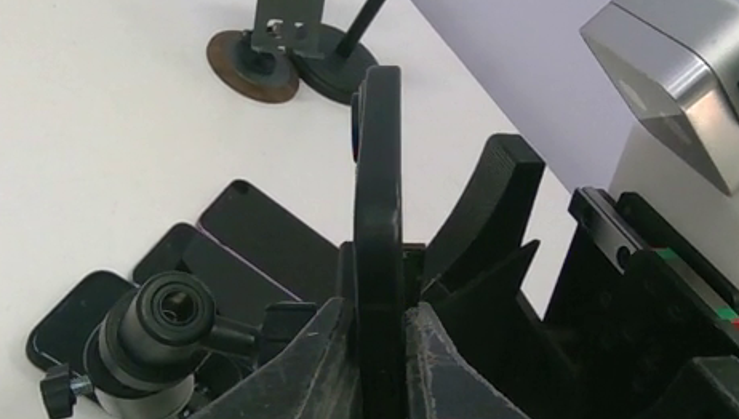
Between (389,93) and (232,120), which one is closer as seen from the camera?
(389,93)

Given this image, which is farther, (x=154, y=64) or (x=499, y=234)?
(x=154, y=64)

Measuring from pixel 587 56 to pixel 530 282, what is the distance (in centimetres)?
32.7

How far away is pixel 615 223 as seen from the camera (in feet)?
0.625

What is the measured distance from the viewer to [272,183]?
0.595 m

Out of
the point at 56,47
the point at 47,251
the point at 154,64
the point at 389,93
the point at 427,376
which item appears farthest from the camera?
the point at 154,64

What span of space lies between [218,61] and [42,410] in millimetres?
365

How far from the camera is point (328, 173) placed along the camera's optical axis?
64.1 cm

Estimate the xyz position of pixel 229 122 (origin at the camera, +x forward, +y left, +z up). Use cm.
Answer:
(61.6, 12.1, 7.5)

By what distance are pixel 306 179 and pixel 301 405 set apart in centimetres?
53.7

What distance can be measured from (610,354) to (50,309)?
1.166 feet

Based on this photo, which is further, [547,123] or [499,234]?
[547,123]

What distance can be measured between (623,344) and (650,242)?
0.029 meters

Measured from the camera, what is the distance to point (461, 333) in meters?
0.201

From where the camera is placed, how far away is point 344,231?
1.971 ft

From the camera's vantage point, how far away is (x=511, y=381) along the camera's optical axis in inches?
8.26

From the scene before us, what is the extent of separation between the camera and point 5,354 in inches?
15.64

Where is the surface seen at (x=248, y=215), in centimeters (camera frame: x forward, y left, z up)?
(54.9, 9.3, -0.5)

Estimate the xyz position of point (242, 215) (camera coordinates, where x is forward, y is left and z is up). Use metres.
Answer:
(0.547, 0.098, -0.005)

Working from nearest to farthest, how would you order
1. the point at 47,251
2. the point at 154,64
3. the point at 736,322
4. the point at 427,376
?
the point at 427,376 < the point at 736,322 < the point at 47,251 < the point at 154,64

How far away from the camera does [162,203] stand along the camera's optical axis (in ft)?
1.707

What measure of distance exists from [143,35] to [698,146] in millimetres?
569

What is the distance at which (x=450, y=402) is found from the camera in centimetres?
8.7
